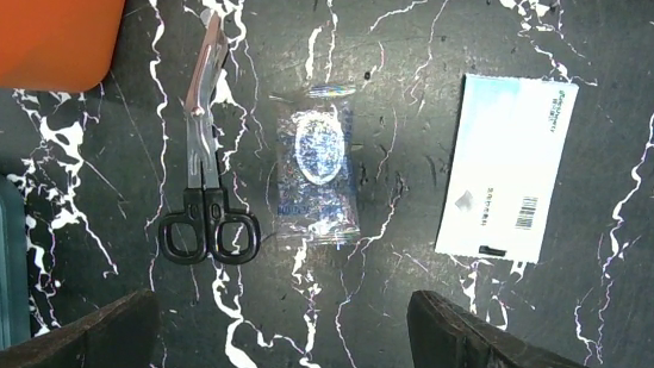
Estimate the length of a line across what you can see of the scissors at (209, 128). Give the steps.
Actual span: about 13.5 cm
Endpoints: (209, 19), (209, 254)
Apparent span = 254 - 19 = 235 px
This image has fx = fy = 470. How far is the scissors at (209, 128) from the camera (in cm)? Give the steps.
Depth = focal length * actual span / apparent span = 470 * 13.5 / 235 = 27.0 cm
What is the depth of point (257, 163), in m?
0.28
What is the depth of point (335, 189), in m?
0.26
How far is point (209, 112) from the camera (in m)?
0.27
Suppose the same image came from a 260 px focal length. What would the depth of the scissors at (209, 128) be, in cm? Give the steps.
Depth = focal length * actual span / apparent span = 260 * 13.5 / 235 = 14.9 cm
